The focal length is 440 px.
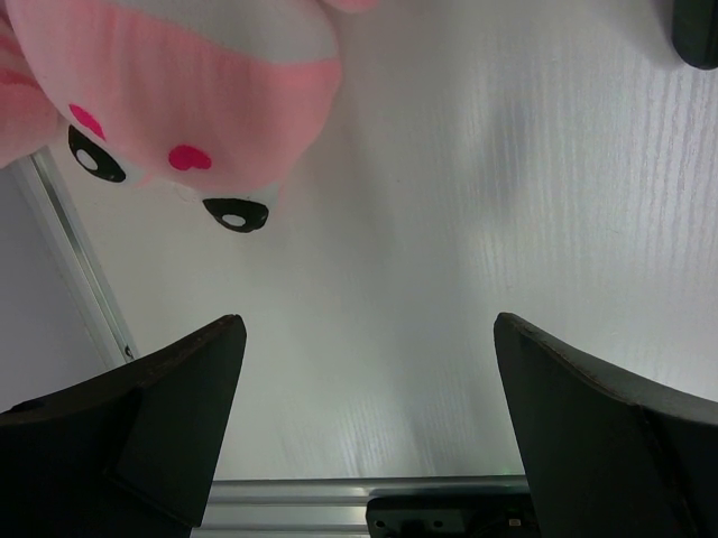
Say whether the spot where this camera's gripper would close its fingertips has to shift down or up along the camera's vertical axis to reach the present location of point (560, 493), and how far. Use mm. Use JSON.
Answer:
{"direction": "down", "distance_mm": 31}

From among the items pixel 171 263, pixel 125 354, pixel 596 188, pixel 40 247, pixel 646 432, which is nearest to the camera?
pixel 646 432

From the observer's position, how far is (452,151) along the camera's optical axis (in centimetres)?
20.4

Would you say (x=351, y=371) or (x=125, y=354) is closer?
(x=351, y=371)

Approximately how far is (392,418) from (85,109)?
0.225 metres

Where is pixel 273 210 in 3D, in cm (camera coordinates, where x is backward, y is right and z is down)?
(-22.7, -4.7, -3.1)

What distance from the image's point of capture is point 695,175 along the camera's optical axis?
0.194m

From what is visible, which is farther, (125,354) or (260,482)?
(260,482)

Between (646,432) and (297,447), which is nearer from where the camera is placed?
(646,432)

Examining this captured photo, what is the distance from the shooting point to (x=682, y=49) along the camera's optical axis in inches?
6.68

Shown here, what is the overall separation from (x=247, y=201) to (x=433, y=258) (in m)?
0.097

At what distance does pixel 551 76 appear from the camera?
0.607ft

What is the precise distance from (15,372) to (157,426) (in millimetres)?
257

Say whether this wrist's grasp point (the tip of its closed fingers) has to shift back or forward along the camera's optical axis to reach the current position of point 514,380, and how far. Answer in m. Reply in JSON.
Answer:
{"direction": "back", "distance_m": 0.021}

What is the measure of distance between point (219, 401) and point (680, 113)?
8.40 inches

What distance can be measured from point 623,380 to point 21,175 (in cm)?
30.5

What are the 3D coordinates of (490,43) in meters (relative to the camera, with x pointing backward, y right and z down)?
(-0.183, 0.053, -0.095)

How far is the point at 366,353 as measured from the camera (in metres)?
0.257

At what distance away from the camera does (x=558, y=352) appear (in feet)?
0.340

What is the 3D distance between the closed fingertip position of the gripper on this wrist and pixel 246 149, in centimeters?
7.5

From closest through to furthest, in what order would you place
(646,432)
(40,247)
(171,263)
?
(646,432) → (171,263) → (40,247)

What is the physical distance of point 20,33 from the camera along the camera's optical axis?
0.143 m

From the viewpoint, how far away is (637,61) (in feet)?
0.586

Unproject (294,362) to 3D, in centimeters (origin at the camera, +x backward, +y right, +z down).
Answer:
(-26.7, -4.3, 5.7)

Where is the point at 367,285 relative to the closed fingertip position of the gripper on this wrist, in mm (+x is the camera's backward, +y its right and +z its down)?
(-89, 1, -11)

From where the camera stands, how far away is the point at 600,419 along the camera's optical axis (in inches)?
3.15

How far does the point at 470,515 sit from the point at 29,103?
0.336 meters
